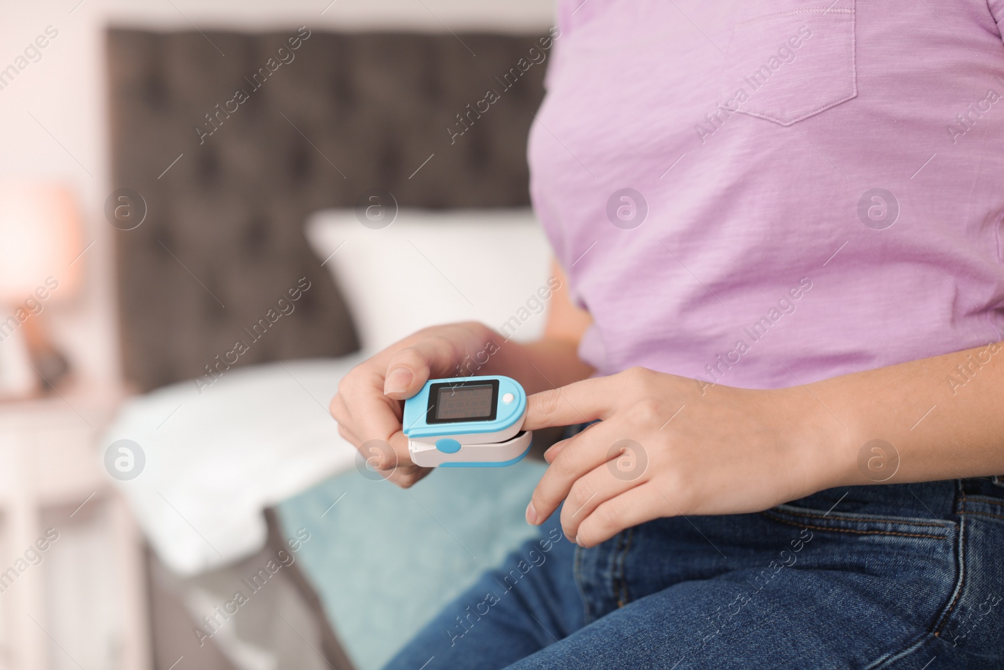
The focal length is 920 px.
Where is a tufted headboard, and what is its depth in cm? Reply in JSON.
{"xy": [286, 167], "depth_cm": 170.7}
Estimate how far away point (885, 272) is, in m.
0.69
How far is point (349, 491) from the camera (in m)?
1.10
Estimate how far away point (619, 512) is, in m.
0.63
